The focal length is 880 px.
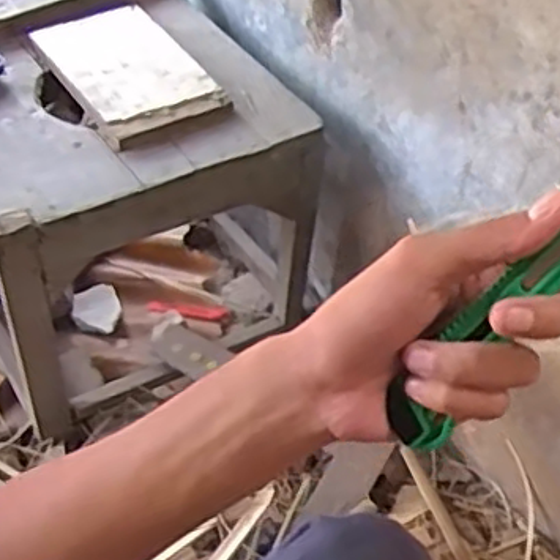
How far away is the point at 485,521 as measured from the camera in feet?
3.820

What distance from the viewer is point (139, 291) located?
1484 mm

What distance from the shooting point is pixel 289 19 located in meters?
1.169

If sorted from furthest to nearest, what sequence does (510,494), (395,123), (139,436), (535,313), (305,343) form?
(510,494) → (395,123) → (139,436) → (305,343) → (535,313)

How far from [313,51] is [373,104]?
0.443 ft

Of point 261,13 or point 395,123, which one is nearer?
point 395,123

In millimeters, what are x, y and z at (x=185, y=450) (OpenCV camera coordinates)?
(-46, 82, 422)

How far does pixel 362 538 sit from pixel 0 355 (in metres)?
0.941

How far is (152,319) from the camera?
1469 millimetres

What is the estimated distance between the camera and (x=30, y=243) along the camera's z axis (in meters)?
0.971

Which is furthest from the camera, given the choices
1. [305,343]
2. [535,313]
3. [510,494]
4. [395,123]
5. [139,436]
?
[510,494]

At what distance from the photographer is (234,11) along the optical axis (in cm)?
125.2

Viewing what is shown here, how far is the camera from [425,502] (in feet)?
3.794

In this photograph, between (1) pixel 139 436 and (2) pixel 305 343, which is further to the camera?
(1) pixel 139 436

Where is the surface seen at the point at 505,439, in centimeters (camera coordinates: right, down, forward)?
(29.3, 20.7, 112.9)

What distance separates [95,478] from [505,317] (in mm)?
223

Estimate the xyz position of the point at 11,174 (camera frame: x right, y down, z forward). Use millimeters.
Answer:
(-309, -121, 1034)

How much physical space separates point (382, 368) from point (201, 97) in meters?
0.770

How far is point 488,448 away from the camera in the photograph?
3.808 ft

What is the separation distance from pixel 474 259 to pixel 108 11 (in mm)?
959

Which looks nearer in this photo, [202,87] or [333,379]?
[333,379]

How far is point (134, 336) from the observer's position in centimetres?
140.9

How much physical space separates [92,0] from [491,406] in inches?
39.84
